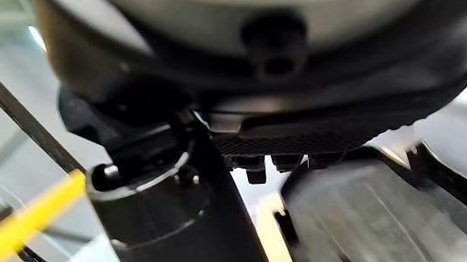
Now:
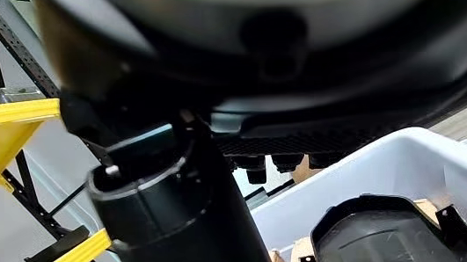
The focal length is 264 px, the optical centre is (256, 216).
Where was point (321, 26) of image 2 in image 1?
on the gripper
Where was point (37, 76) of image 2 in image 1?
out of view
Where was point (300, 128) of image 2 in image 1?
on the gripper
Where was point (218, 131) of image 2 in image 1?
on the gripper
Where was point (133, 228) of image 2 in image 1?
on the gripper
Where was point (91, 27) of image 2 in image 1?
on the gripper
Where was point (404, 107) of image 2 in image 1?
on the gripper
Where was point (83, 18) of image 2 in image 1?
on the gripper
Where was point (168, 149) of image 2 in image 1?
on the gripper
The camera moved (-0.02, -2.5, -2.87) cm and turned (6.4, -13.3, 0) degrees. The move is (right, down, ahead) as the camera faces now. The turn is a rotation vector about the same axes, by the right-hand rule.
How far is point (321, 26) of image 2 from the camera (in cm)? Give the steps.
Match in image 1: it moves with the camera, so can't triangulate
Depth ≈ 4.7 cm
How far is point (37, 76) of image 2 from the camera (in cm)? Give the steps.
Match in image 1: out of view, so can't triangulate
Depth ≈ 78.7 cm
